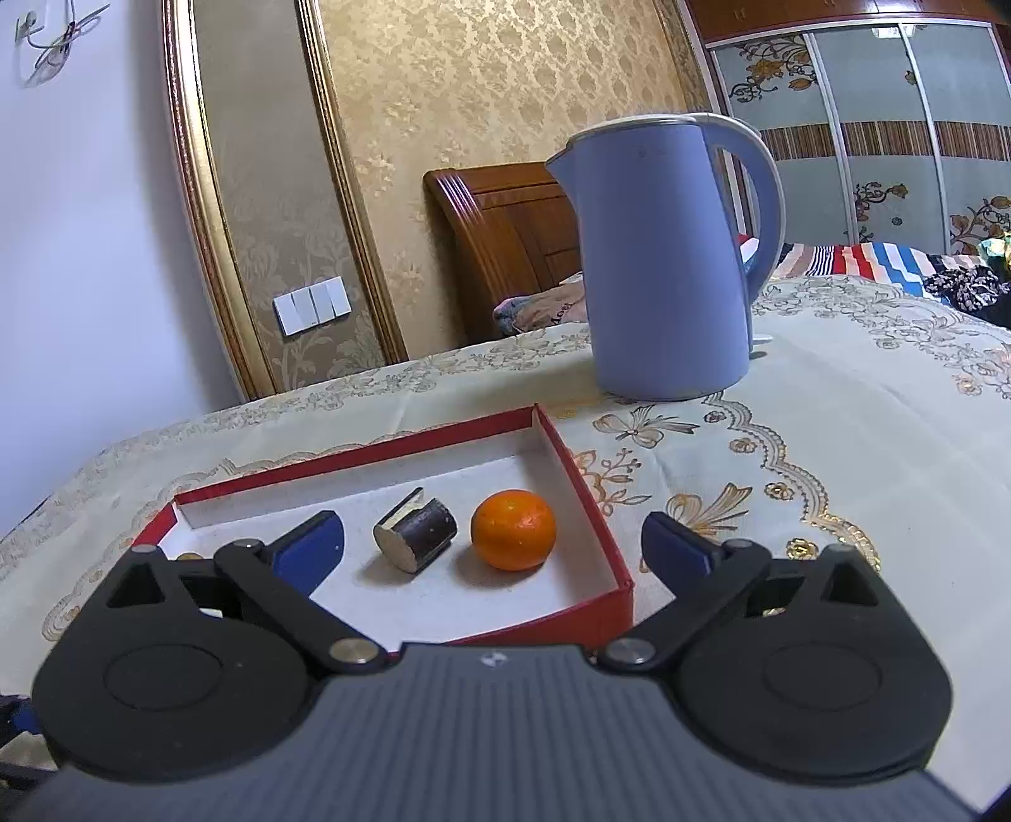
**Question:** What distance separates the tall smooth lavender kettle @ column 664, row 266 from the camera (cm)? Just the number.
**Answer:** 34.1

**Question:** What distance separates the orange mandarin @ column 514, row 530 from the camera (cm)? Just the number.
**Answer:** 22.2

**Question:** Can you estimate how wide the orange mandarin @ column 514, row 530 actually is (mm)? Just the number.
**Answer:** 43

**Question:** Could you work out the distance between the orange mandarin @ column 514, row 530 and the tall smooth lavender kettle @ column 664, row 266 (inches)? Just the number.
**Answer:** 9.5

